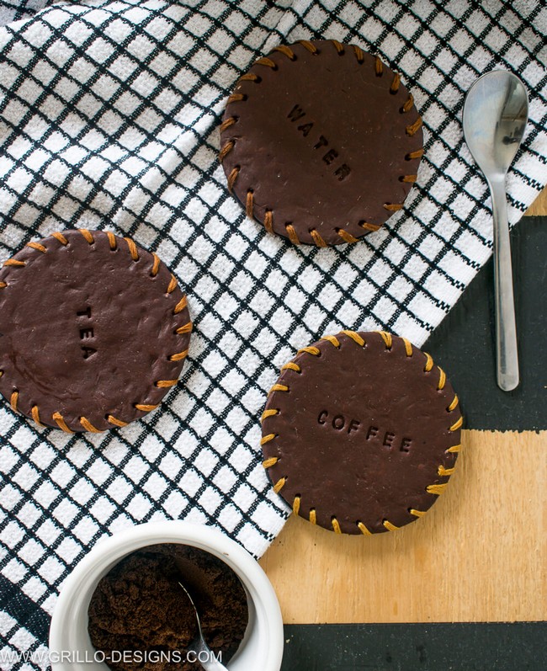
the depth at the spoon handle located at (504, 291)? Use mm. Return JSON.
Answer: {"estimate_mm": 462}
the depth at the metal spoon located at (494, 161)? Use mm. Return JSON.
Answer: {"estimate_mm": 464}
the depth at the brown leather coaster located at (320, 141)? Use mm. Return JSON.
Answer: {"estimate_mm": 453}
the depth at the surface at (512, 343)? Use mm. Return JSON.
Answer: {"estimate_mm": 463}
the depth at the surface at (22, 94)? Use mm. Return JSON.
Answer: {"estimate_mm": 449}
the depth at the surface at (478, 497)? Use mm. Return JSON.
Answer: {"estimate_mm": 466}
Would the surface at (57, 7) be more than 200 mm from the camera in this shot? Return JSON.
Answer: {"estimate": true}
